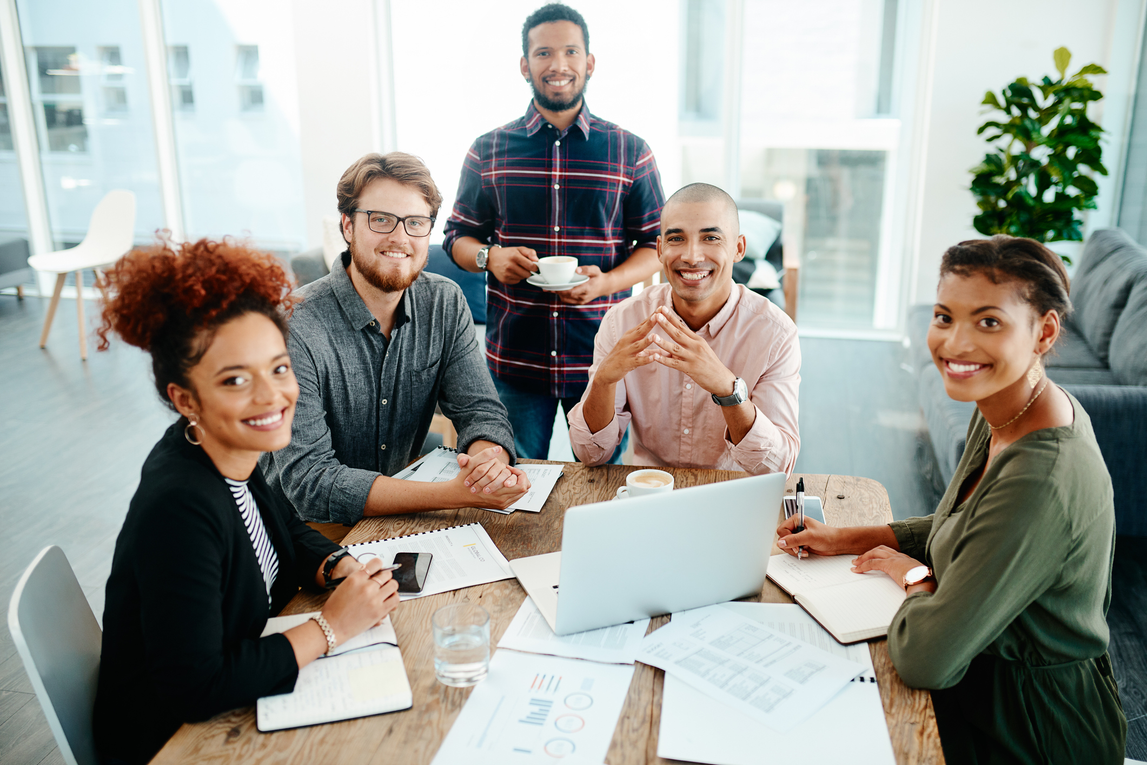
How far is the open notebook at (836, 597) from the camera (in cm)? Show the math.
Edge pixels: (783, 552), (880, 636)
Actual size ≈ 20.2 cm
Size in pixels = √((880 − 783)² + (636 − 552)²) = 128 px
Focal length ≈ 830 px
Depth = focal length × actual size ÷ size in pixels = 830 × 20.2 ÷ 128 = 131.0 cm
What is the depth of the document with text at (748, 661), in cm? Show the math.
Edge pixels: (658, 629), (828, 701)
Actual size ≈ 25.1 cm
Size in pixels = √((828 − 658)² + (701 − 629)²) = 185 px
Depth = focal length × actual size ÷ size in pixels = 830 × 25.1 ÷ 185 = 112.6 cm
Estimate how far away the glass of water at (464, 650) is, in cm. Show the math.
Edge pixels: (460, 602), (460, 686)
Actual size ≈ 11.3 cm
Size in pixels = 686 − 602 = 84 px
Depth = focal length × actual size ÷ size in pixels = 830 × 11.3 ÷ 84 = 111.7 cm
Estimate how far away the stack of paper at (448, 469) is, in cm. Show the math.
Edge pixels: (398, 472), (548, 495)
Actual size ≈ 32.6 cm
Size in pixels = √((548 − 398)² + (495 − 472)²) = 152 px
Depth = focal length × actual size ÷ size in pixels = 830 × 32.6 ÷ 152 = 178.0 cm
